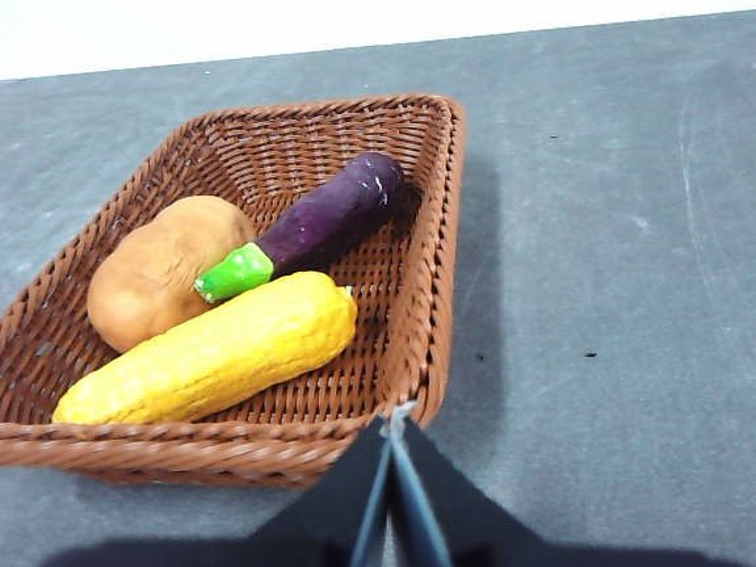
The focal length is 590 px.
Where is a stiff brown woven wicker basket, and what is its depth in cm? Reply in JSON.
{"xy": [252, 156], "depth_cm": 41.0}
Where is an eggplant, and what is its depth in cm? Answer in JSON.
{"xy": [352, 204], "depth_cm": 31.6}
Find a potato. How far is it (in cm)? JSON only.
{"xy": [142, 294], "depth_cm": 25.7}
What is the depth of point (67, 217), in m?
0.45
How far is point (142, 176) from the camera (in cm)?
34.7
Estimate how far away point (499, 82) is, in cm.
56.0
